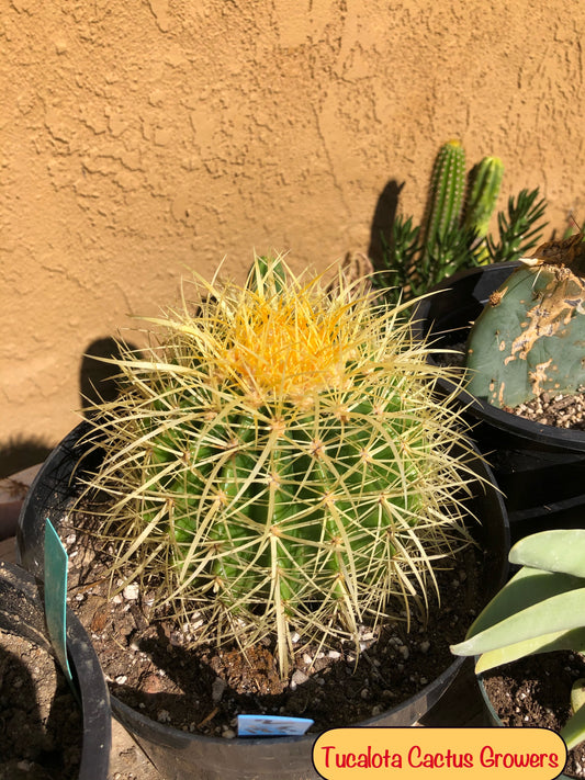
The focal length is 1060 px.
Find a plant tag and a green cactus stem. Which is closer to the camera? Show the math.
Plant tag: pixel (56, 595), depth ≈ 45.6 cm
Green cactus stem: pixel (446, 194), depth ≈ 87.5 cm
Compare the depths: 45.6 < 87.5
Closer: plant tag
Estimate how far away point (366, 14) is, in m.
0.744
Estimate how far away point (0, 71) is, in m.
0.607
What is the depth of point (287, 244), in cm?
83.1
